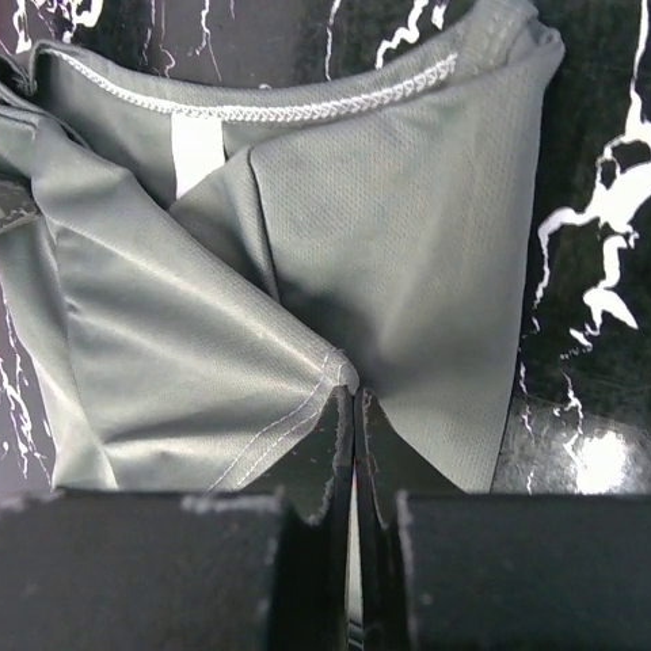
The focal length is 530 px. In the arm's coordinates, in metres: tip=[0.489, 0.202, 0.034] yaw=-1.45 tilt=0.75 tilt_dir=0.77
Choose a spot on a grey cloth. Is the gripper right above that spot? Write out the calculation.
Grey cloth: at (193, 308)
Spot straight below the gripper: (375, 384)
Offset right in the image ≈ -0.073 m
Offset up in the image ≈ 0.015 m
Image right, in the arm's axes = (cos(yaw), sin(yaw)) = (cos(-1.45), sin(-1.45)) = (0.121, -0.993)
Image up, in the arm's axes = (-sin(yaw), cos(yaw)) = (0.993, 0.121)
Move = offset right × image right + offset up × image up = -0.073 × (0.121, -0.993) + 0.015 × (0.993, 0.121) = (0.006, 0.074) m
Goal = tip + move = (0.489, 0.202) + (0.006, 0.074) = (0.495, 0.276) m
Distance to move = √(0.006² + 0.074²) = 0.074 m
Lined up (within 0.02 m)? 0.074 ≥ 0.02, so no
